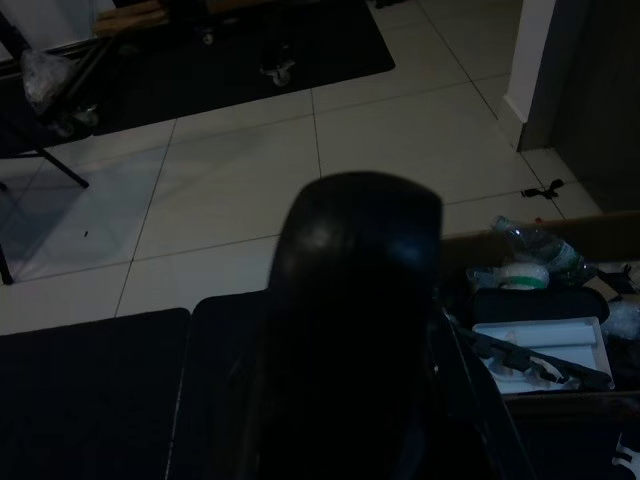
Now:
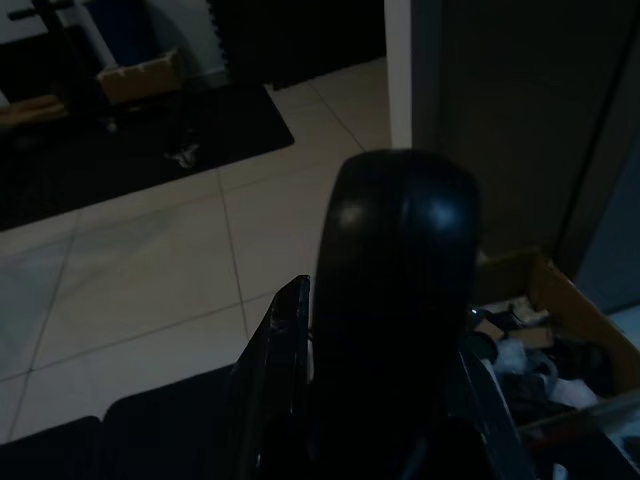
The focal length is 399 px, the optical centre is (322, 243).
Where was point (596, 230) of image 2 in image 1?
out of view
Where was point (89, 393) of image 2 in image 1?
[181, 288]
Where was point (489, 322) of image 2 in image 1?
[601, 280]
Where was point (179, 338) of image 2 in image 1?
[264, 251]
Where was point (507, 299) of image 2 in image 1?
[622, 261]
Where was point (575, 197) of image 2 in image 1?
out of view
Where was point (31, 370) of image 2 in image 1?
[132, 260]
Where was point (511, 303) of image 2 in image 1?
[629, 265]
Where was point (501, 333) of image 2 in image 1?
[614, 294]
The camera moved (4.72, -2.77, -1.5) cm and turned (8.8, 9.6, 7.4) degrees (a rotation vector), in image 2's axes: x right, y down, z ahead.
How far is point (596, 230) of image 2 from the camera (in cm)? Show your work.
Match in image 1: out of view, so can't triangulate
Estimated depth: about 56.4 cm
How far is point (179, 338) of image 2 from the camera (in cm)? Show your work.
Match in image 1: (264, 251)
Lens distortion: small
With the camera's turn undone = (264, 251) rotated by (-8.8, -9.6, -7.4) degrees = (198, 327)
Shift in x = 198 - 179 = 19 px
Pixels from centre = 198 - 322 = -124 px
Depth = (focal length * move right - pixels from centre * move ahead) / shift = (399 * 4.72 - (-124) * (-1.5)) / 19 = (1883.28 - 186) / 19 = 1697.28 / 19 = 89.3 cm
